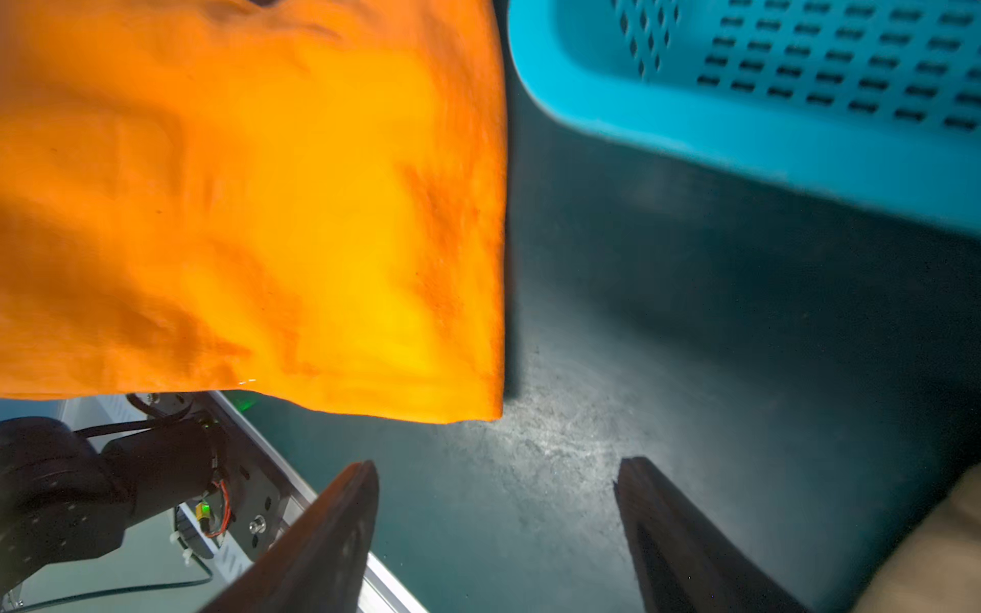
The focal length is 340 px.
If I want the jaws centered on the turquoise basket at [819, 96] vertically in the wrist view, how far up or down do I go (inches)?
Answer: up 3.7
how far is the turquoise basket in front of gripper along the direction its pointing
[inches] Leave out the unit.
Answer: 4.7
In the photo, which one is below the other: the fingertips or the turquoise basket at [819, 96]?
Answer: the fingertips
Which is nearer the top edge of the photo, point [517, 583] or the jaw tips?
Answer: the jaw tips
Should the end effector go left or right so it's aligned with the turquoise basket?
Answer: right
